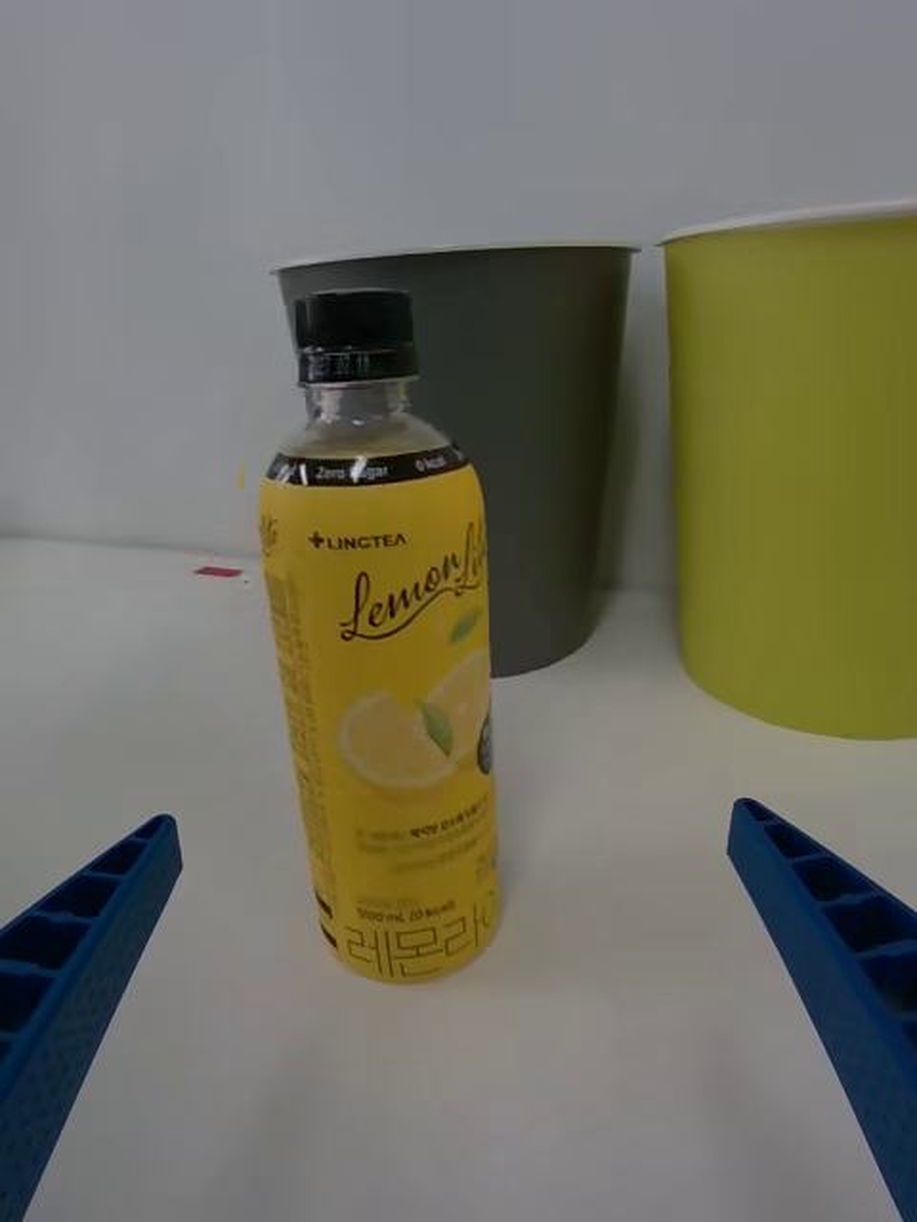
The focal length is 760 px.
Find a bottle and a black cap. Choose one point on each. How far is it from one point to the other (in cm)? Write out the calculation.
Bottle: at (373, 554), depth ~ 18.1 cm
Black cap: at (333, 337), depth ~ 18.0 cm
Gap across the image ~ 5.3 cm
Depth gap = 18.1 - 18.0 = 0.1 cm
Straight-line distance = sqrt(gap across the image**2 + depth gap**2) = sqrt(5.3**2 + 0.1**2) = 5.3 cm
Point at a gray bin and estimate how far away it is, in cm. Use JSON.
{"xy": [526, 367], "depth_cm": 36.3}
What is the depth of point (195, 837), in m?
0.315
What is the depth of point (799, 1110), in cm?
19.5
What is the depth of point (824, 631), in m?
0.343
